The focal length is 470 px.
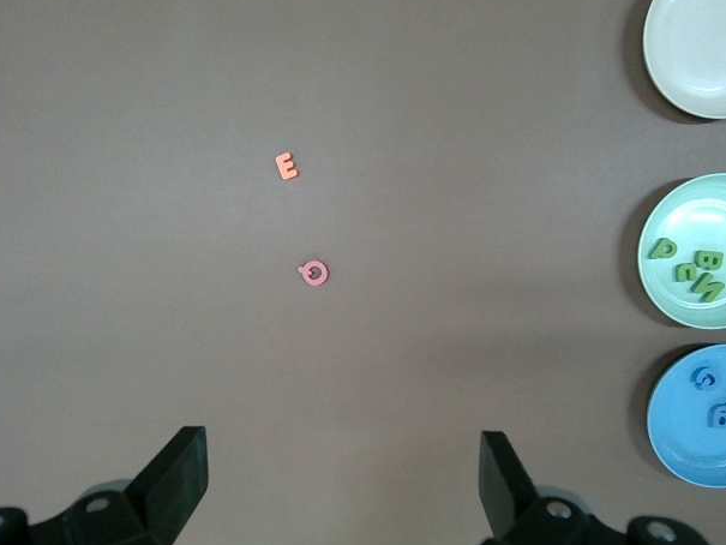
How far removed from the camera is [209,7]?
59.8 cm

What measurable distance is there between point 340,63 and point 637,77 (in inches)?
14.95

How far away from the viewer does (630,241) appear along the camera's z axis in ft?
1.975

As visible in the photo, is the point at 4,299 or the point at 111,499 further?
the point at 4,299

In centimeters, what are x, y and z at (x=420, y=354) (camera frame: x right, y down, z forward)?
(7.9, 11.2, 63.0)

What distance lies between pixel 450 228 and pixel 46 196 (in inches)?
21.47

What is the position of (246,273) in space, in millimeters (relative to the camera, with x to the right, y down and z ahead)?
(-156, 1, 631)

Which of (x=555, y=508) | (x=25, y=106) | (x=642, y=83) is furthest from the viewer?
(x=25, y=106)

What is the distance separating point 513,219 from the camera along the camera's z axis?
60.7cm

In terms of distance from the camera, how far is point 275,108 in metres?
0.607

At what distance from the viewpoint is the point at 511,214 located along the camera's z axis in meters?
0.606

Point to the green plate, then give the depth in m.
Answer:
[706, 219], 0.589 m

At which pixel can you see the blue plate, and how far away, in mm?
(682, 445), 618 mm

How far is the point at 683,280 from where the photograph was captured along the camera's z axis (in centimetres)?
59.6

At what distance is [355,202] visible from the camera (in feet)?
2.016

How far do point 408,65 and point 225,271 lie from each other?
1.187 feet

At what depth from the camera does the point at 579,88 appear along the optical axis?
587mm

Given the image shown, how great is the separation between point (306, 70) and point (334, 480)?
55.9 cm

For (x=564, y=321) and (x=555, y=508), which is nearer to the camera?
(x=555, y=508)
